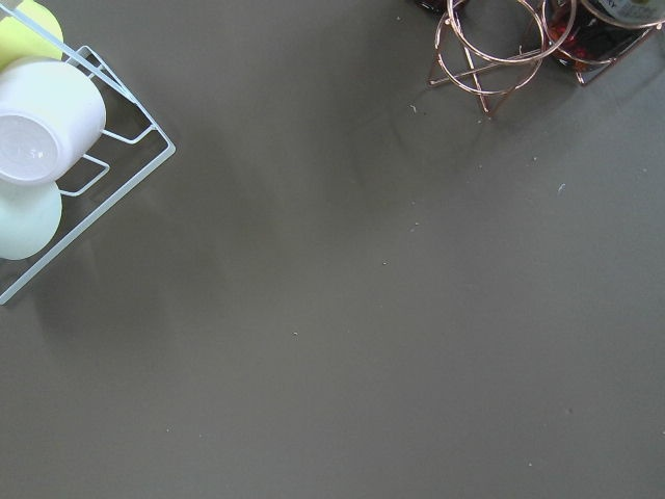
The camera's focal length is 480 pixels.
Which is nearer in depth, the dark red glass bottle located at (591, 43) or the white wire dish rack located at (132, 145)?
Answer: The dark red glass bottle is in front.
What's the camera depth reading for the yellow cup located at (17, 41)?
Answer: 33.9cm or so.
